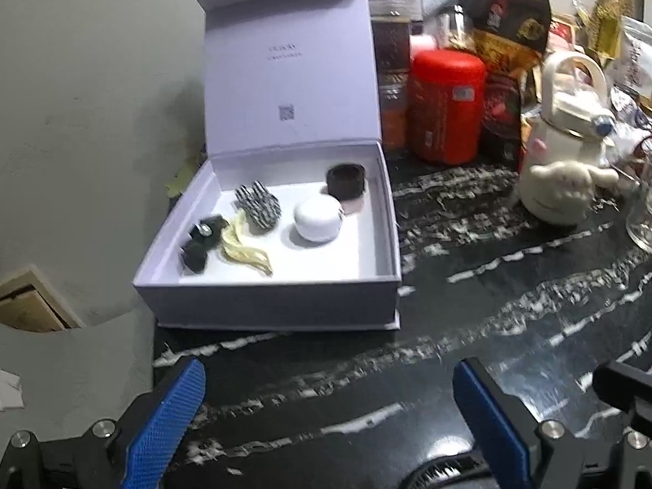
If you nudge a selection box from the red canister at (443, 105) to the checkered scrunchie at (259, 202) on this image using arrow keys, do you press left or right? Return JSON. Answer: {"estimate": "left"}
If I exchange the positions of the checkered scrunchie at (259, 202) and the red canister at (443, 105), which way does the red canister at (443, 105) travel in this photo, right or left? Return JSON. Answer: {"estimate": "left"}
